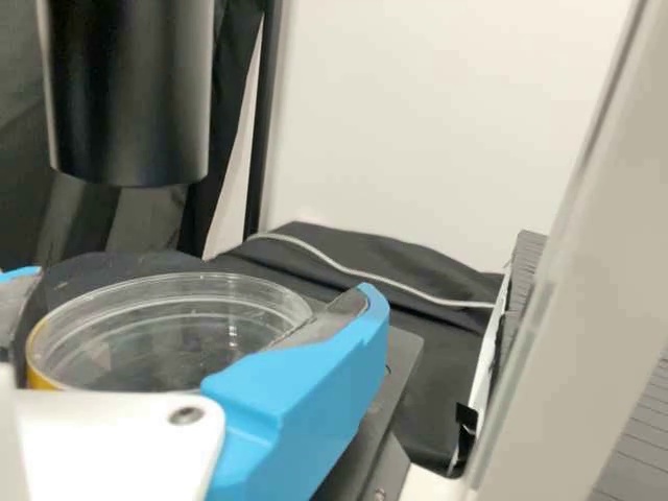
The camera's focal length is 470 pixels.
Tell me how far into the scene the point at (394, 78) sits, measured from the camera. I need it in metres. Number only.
0.756
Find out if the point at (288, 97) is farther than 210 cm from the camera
no
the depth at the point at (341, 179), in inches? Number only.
33.6
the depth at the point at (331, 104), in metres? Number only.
0.816
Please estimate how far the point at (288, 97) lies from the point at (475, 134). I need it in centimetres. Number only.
33.3
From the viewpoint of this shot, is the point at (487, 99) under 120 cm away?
yes
